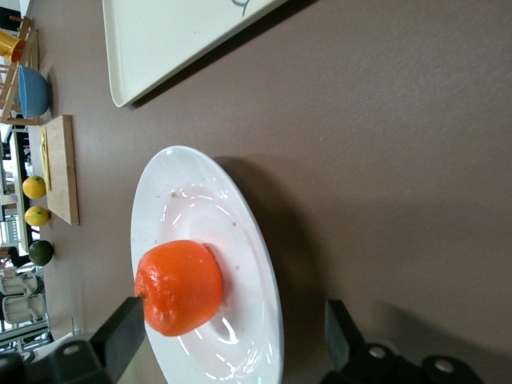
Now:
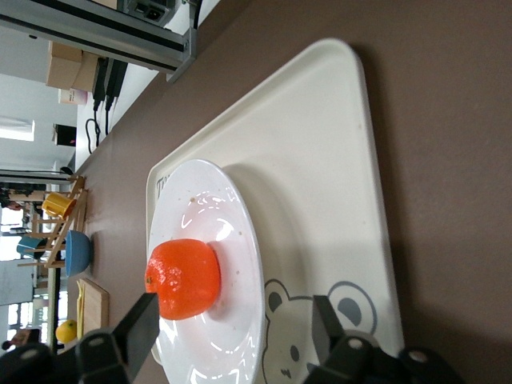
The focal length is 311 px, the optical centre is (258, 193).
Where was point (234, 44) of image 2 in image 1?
out of view
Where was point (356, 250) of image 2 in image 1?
out of view
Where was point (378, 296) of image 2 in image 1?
out of view
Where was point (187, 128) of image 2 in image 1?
out of view
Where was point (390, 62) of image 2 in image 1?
out of view
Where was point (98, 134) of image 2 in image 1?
out of view
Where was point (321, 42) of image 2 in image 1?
out of view
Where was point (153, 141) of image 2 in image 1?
out of view
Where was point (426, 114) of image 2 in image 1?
out of view
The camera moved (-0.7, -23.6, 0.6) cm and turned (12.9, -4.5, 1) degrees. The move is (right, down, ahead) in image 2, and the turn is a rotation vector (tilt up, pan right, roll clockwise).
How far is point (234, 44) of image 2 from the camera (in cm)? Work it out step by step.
Match in image 1: out of view, so can't triangulate
Depth ≈ 31.0 cm
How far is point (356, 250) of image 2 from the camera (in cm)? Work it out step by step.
Match in image 1: out of view, so can't triangulate
Depth ≈ 18.4 cm
